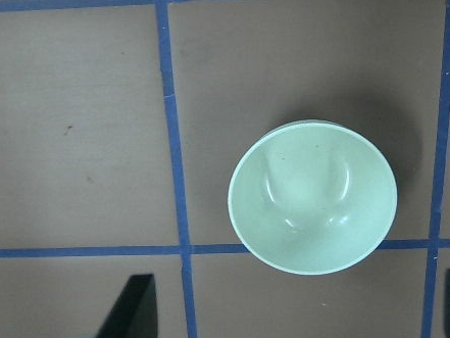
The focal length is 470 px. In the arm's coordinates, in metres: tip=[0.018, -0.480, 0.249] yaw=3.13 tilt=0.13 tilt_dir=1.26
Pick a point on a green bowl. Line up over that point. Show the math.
Green bowl: pixel (313, 187)
Going straight down, the gripper lands at: (288, 123)
Error right in the picture ≈ 0.023 m
Error up in the picture ≈ -0.075 m
Picture right, in the arm's axes = (cos(yaw), sin(yaw)) = (cos(3.13), sin(3.13)) = (-1.000, 0.012)
Picture up, in the arm's axes = (-sin(yaw), cos(yaw)) = (-0.012, -1.000)
Move = error right × picture right + error up × picture up = 0.023 × (-1.000, 0.012) + (-0.075) × (-0.012, -1.000) = (-0.022, 0.075) m
Goal = tip + move = (0.018, -0.480) + (-0.022, 0.075) = (-0.004, -0.405) m
Distance to move = √((-0.022)² + 0.075²) = 0.078 m
Already lined up (within 0.02 m)? 0.078 ≥ 0.02, so no
